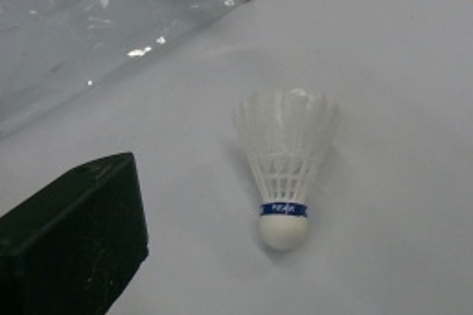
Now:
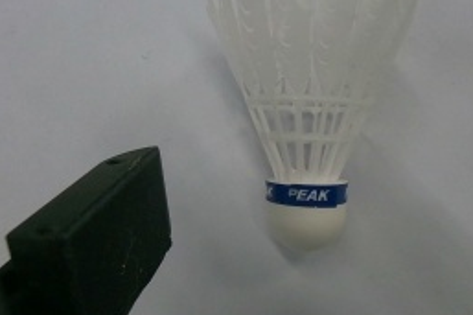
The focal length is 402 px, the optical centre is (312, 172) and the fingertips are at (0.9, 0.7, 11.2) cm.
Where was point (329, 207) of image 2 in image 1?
[295, 215]
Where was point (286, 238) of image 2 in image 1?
[269, 237]
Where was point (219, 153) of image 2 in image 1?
[232, 202]
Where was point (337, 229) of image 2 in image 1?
[301, 231]
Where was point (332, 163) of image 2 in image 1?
[297, 191]
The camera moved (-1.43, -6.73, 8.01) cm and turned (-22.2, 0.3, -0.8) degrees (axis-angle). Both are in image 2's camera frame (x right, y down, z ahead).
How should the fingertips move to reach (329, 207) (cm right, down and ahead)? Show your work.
In image 1: (295, 215)
Lens distortion: small
Without the rotation = (295, 215) rotated by (22.2, -0.3, 0.8) degrees = (293, 56)
Disparity in y = 56 - 207 = -151 px
Pixels from centre = 56 - 172 = -116 px
Depth = (focal length × move down - pixels from centre × move ahead) / disparity = (402 × (-6.73) - (-116) × 8.01) / (-151) = (-2705.46 - (-929.16)) / (-151) = -1776.3 / (-151) = 11.8 cm
Right of the camera = (x - centre x) × depth / focal length = (329 - 312) × 11.8 / 402 = 0.5 cm
Down from the camera = (y - centre y) × depth / focal length = (207 - 172) × 11.8 / 402 = 1.0 cm
From the fingertips = (right, down, depth) - fingertips = (0.5, 1.0, 11.8) - (0.9, 0.7, 11.2) = (-0.4, 0.3, 0.6) cm
Would the fingertips close on that exact spot? yes
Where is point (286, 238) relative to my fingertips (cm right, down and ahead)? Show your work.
In image 1: (269, 237)
Lens distortion: small
Without the rotation = (269, 237) rotated by (22.2, -0.3, 0.8) degrees = (266, 78)
Disparity in y = 78 - 238 = -160 px
Pixels from centre = 78 - 172 = -94 px
Depth = (focal length × move down - pixels from centre × move ahead) / disparity = (402 × (-6.73) - (-94) × 8.01) / (-160) = (-2705.46 - (-752.94)) / (-160) = -1952.52 / (-160) = 12.2 cm
Right of the camera = (x - centre x) × depth / focal length = (286 - 312) × 12.2 / 402 = -0.8 cm
Down from the camera = (y - centre y) × depth / focal length = (238 - 172) × 12.2 / 402 = 2.0 cm
From the fingertips = (right, down, depth) - fingertips = (-0.8, 2.0, 12.2) - (0.9, 0.7, 11.2) = (-1.7, 1.3, 1.0) cm
Would the fingertips close on that exact spot? maybe
